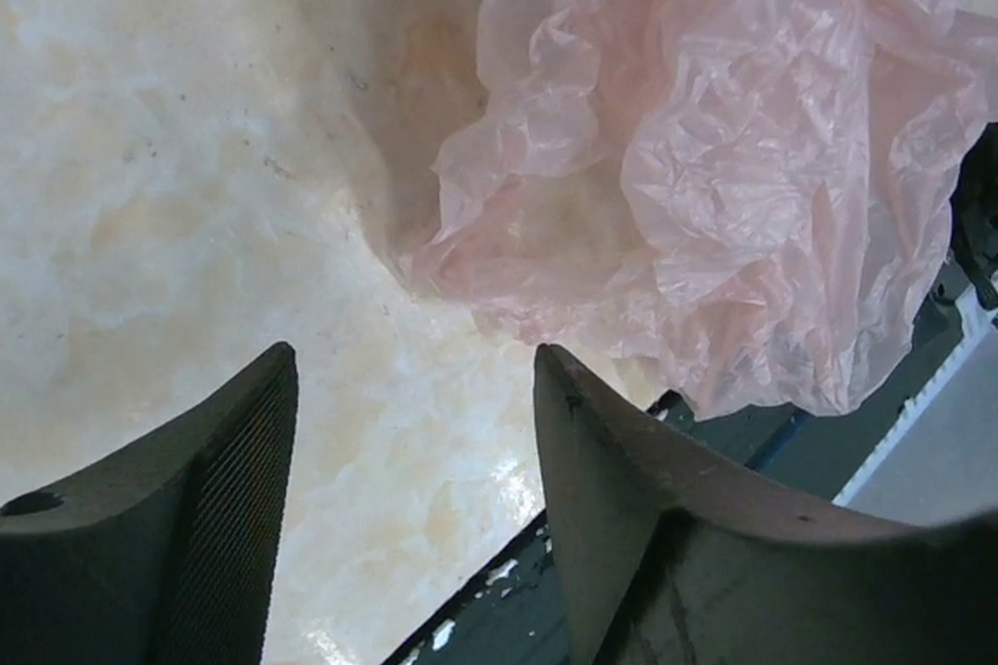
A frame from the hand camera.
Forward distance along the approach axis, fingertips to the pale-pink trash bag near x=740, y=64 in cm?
8.4
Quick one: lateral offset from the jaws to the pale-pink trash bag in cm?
8.4 to the right
